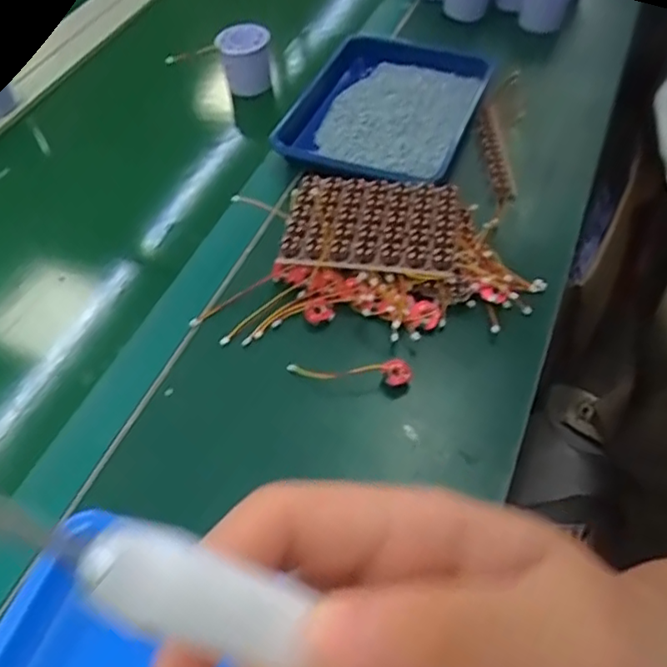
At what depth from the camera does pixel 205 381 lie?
449 mm

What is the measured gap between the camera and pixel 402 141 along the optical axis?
0.602 metres

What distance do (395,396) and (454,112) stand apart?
1.102ft

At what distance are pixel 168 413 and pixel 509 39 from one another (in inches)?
25.11

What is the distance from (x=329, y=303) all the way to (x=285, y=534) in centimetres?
35.9

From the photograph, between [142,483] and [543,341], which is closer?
[142,483]

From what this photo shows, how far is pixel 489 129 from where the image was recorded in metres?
0.623

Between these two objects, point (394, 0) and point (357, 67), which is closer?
point (357, 67)

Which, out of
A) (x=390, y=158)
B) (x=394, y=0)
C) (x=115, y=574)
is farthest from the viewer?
(x=394, y=0)

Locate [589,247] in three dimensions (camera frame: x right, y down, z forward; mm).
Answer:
(498, -168, 1213)

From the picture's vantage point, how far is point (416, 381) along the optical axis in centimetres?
44.2

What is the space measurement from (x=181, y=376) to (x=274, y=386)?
0.070 metres

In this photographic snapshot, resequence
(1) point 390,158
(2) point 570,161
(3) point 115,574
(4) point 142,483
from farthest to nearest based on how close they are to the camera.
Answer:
(2) point 570,161 > (1) point 390,158 > (4) point 142,483 > (3) point 115,574

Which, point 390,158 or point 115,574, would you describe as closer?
point 115,574

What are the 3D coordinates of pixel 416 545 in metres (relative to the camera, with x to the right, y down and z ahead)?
(0.017, 0.045, 0.131)

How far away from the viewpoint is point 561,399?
1.166m

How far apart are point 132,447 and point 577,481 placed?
95.2 centimetres

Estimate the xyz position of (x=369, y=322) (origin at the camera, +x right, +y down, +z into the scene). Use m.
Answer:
(0.028, -0.009, 0.474)

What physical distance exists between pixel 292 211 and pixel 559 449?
34.14 inches

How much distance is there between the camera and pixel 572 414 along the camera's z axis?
1175mm

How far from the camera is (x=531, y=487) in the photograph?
1.143m

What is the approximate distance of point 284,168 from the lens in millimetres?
594

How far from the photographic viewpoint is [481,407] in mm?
434
